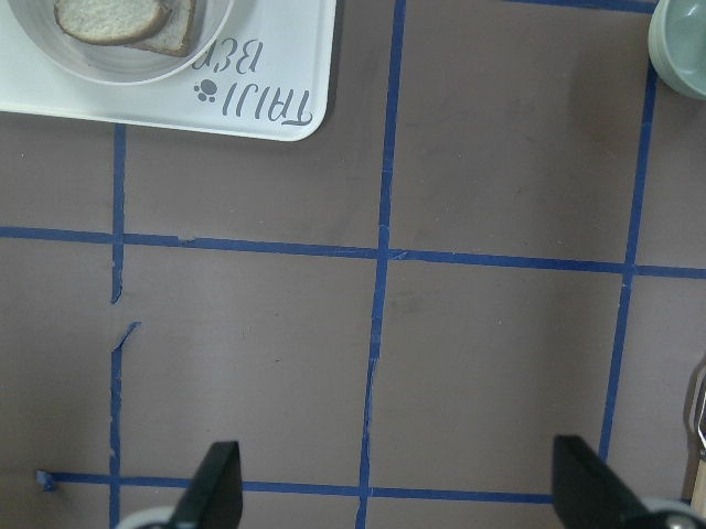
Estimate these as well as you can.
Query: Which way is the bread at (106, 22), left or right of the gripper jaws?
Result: It's left for the bread at (106, 22).
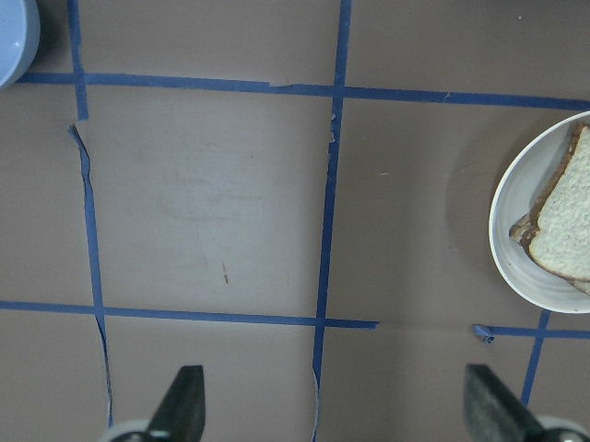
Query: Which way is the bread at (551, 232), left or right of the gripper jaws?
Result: It's right for the bread at (551, 232).
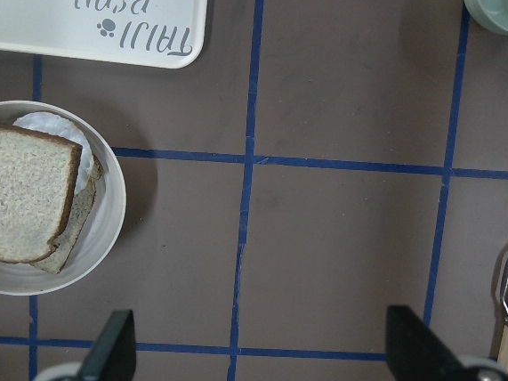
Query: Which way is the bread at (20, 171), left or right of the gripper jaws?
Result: It's left for the bread at (20, 171).
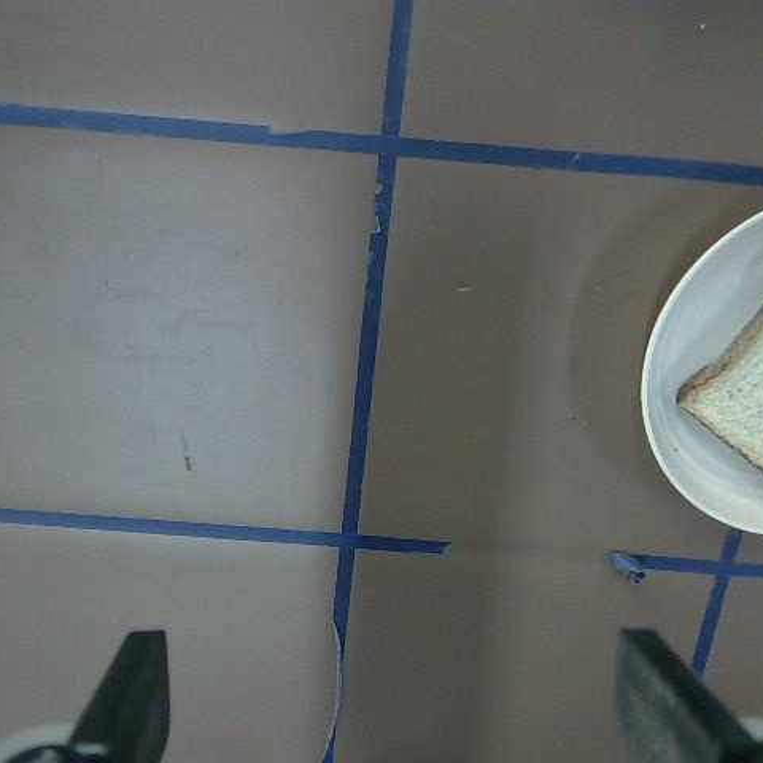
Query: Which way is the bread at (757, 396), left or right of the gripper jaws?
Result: It's right for the bread at (757, 396).
